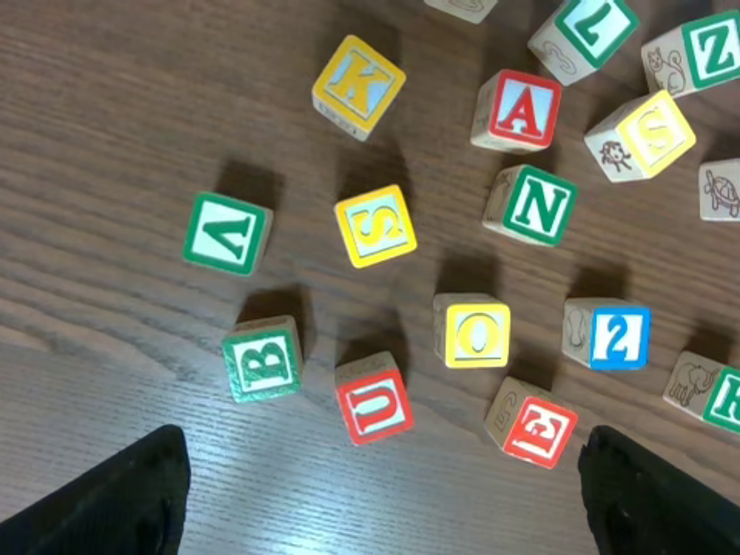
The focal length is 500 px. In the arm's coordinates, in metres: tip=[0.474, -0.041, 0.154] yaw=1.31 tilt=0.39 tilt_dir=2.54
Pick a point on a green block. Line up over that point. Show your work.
Green block: at (736, 406)
Spot straight below the gripper: (336, 315)
Offset right in the image ~ 0.199 m
Offset up in the image ~ -0.044 m
Image right, in the arm's axes = (cos(yaw), sin(yaw)) = (cos(1.31), sin(1.31)) = (0.258, 0.966)
Image up, in the arm's axes = (-sin(yaw), cos(yaw)) = (-0.966, 0.258)
Move = offset right * image right + offset up * image up = 0.199 * (0.258, 0.966) + (-0.044) * (-0.966, 0.258) = (0.094, 0.181) m
Target = tip + move = (0.474, -0.041) + (0.094, 0.181) = (0.568, 0.140) m
Distance to move = sqrt(0.094**2 + 0.181**2) = 0.204 m
Lined up before moving (within 0.02 m)? 0.204 >= 0.02, so no
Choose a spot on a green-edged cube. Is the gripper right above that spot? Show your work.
Green-edged cube: at (232, 222)
Spot straight below the gripper: (336, 315)
Offset right in the image ~ -0.046 m
Offset up in the image ~ 0.045 m
Image right, in the arm's axes = (cos(yaw), sin(yaw)) = (cos(1.31), sin(1.31)) = (0.258, 0.966)
Image up, in the arm's axes = (-sin(yaw), cos(yaw)) = (-0.966, 0.258)
Move = offset right * image right + offset up * image up = -0.046 * (0.258, 0.966) + 0.045 * (-0.966, 0.258) = (-0.055, -0.033) m
Target = tip + move = (0.474, -0.041) + (-0.055, -0.033) = (0.419, -0.074) m
Distance to move = sqrt((-0.055)**2 + (-0.033)**2) = 0.064 m
Lined up (within 0.02 m)? 0.064 >= 0.02, so no
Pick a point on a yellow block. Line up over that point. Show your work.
Yellow block: at (372, 215)
Spot straight below the gripper: (336, 315)
Offset right in the image ~ 0.014 m
Offset up in the image ~ 0.049 m
Image right, in the arm's axes = (cos(yaw), sin(yaw)) = (cos(1.31), sin(1.31)) = (0.258, 0.966)
Image up, in the arm's axes = (-sin(yaw), cos(yaw)) = (-0.966, 0.258)
Move = offset right * image right + offset up * image up = 0.014 * (0.258, 0.966) + 0.049 * (-0.966, 0.258) = (-0.044, 0.026) m
Target = tip + move = (0.474, -0.041) + (-0.044, 0.026) = (0.430, -0.015) m
Distance to move = sqrt((-0.044)**2 + 0.026**2) = 0.051 m
Lined up before moving (within 0.02 m)? 0.051 >= 0.02, so no
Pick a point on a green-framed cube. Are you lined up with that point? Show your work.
Green-framed cube: at (534, 198)
Spot straight below the gripper: (336, 315)
Offset right in the image ~ 0.087 m
Offset up in the image ~ 0.057 m
Image right, in the arm's axes = (cos(yaw), sin(yaw)) = (cos(1.31), sin(1.31)) = (0.258, 0.966)
Image up, in the arm's axes = (-sin(yaw), cos(yaw)) = (-0.966, 0.258)
Move = offset right * image right + offset up * image up = 0.087 * (0.258, 0.966) + 0.057 * (-0.966, 0.258) = (-0.033, 0.099) m
Target = tip + move = (0.474, -0.041) + (-0.033, 0.099) = (0.441, 0.058) m
Distance to move = sqrt((-0.033)**2 + 0.099**2) = 0.104 m
Lined up (within 0.02 m)? 0.104 >= 0.02, so no
